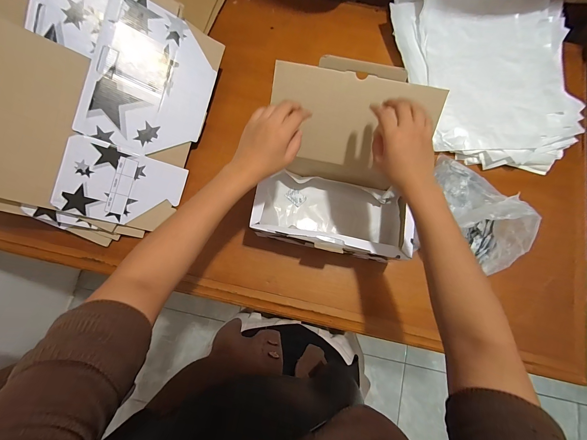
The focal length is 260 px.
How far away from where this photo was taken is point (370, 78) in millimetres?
410

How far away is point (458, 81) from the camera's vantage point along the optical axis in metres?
0.585

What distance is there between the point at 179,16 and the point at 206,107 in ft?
0.564

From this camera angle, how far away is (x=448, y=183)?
19.42 inches

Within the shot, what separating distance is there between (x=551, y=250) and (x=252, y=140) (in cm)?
64.3

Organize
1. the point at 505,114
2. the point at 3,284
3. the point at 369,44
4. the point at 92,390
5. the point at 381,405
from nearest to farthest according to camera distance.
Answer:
the point at 92,390 < the point at 505,114 < the point at 369,44 < the point at 3,284 < the point at 381,405

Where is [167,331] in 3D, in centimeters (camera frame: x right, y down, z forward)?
(-57.9, 51.3, 117.8)

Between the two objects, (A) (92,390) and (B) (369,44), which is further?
(B) (369,44)

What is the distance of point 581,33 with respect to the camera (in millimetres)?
648

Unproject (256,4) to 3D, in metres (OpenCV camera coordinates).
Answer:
(-0.093, -0.540, 0.643)

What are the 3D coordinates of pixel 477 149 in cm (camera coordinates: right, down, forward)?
(39.5, -15.2, 55.0)

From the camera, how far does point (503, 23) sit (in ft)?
1.983

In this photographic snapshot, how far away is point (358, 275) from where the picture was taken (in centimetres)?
53.1

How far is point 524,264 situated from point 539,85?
403mm

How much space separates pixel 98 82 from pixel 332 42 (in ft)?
1.682

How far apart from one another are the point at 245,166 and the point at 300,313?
316 millimetres

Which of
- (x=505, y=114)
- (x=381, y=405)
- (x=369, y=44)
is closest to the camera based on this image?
(x=505, y=114)

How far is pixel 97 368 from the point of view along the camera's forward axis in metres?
0.201

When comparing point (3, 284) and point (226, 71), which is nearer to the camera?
point (226, 71)

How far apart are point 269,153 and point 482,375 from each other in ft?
1.111

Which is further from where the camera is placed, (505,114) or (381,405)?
(381,405)

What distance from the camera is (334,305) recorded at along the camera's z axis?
50.8 centimetres

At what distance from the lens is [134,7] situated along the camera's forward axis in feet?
1.532
